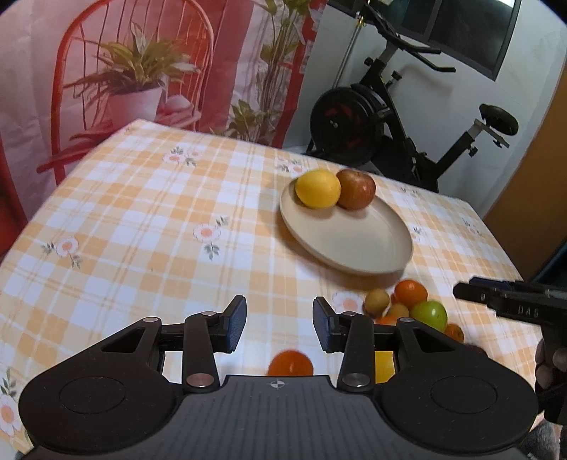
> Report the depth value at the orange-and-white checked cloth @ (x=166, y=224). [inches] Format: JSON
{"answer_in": 11.4}
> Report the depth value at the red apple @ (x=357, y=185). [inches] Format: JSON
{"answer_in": 14.3}
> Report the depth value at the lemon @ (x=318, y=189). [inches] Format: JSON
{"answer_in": 13.5}
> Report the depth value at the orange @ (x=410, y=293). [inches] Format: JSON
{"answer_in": 10.5}
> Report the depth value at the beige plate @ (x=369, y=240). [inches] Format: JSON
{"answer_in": 14.0}
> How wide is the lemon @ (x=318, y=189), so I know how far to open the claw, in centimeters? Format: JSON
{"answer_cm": 6.3}
